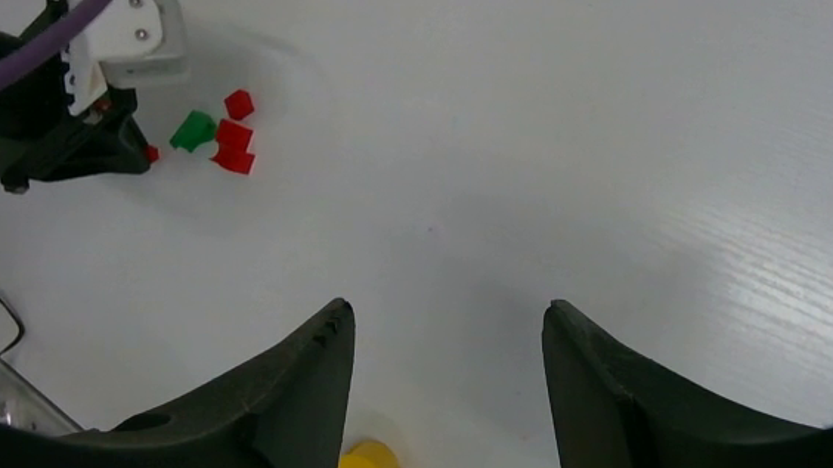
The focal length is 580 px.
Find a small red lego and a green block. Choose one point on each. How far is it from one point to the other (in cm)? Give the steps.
Small red lego: pixel (238, 104), depth ≈ 41.3 cm
Green block: pixel (200, 129), depth ≈ 41.3 cm
Offset in the image plane ≈ 3.3 cm
Depth offset = 41.3 - 41.3 = 0.0 cm
Straight-line distance = √(offset in the image plane² + depth offset²) = √(3.3² + 0.0²) = 3.3 cm
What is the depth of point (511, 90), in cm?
34.3
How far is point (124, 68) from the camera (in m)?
0.285
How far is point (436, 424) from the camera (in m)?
0.345
